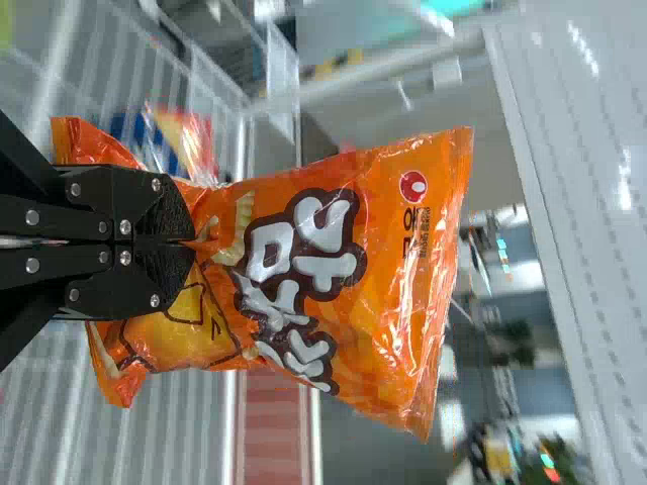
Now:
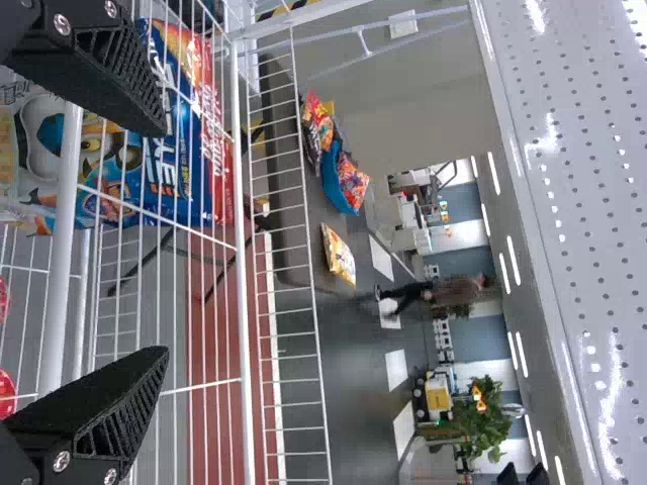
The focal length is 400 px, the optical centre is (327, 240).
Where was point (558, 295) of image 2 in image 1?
[618, 462]
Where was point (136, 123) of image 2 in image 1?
moved
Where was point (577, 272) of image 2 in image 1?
[646, 431]
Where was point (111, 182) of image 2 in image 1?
hidden
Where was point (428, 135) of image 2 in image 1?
[476, 182]
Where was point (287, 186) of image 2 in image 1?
hidden
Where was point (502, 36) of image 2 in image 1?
[535, 108]
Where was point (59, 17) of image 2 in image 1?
on the gripper
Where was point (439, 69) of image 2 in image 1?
[485, 115]
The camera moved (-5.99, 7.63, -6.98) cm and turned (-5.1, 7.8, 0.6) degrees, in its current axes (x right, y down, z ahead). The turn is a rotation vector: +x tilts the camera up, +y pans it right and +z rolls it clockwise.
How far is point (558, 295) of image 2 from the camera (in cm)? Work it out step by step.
Match in image 1: (618, 462)
Lens distortion: small
With the camera's turn undone = (618, 462) rotated by (5.1, -7.8, -0.6) degrees = (534, 400)
Parallax in y = 400 - 295 = 105 px
Pixels from centre = 400 - 240 = 160 px
Depth = (focal length * move down - pixels from centre * move ahead) / parallax = (400 * 7.63 - 160 * (-6.98)) / 105 = (3052 - (-1116.8)) / 105 = 4168.8 / 105 = 39.7 cm
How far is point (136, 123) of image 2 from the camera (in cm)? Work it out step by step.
Match in image 1: it moved, so can't triangulate
Estimated depth: about 15.0 cm
